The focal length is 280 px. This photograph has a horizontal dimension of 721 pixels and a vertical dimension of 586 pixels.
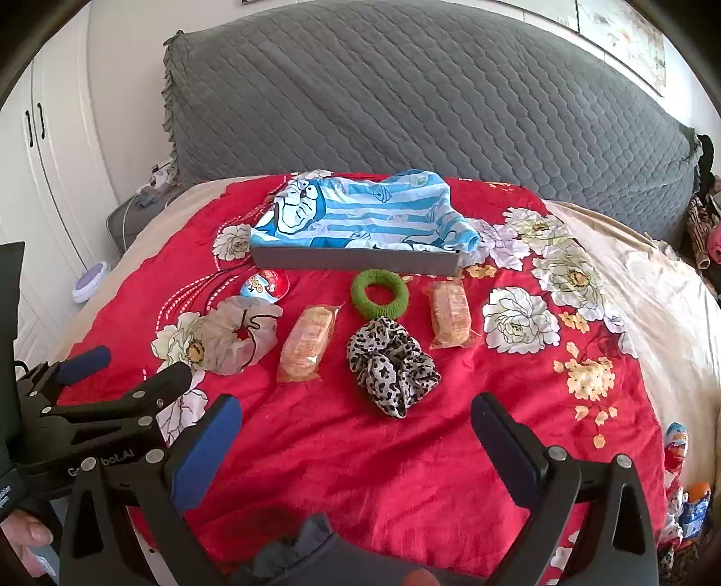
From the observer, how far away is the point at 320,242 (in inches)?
14.34

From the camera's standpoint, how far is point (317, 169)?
634 millimetres

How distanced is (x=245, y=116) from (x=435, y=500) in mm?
919

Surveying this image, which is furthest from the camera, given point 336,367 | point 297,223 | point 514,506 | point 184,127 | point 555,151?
point 184,127

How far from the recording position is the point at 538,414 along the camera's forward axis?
0.207 meters

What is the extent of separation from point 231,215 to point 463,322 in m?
0.485

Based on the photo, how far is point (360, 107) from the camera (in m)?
0.577

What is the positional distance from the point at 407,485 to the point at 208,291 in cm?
35.3

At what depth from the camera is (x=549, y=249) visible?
0.386 meters

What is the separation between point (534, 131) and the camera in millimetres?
530

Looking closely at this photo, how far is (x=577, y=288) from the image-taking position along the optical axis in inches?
12.45

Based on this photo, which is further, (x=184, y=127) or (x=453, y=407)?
(x=184, y=127)

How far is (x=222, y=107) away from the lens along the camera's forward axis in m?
0.571

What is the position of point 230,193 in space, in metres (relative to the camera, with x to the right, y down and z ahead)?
(-0.317, -0.300, 0.584)

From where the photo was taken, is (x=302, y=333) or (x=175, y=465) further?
(x=302, y=333)

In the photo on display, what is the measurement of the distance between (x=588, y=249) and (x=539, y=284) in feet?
0.921

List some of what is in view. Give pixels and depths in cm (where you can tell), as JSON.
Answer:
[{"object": "leopard scrunchie", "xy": [392, 365]}, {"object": "grey tray", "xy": [356, 260], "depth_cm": 37.0}, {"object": "sheer beige scrunchie", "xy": [239, 336], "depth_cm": 28.5}, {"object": "Kinder egg", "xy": [266, 285], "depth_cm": 33.0}, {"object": "green ring scrunchie", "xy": [380, 293]}]

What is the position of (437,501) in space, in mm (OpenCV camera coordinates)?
(64, 151, 181)
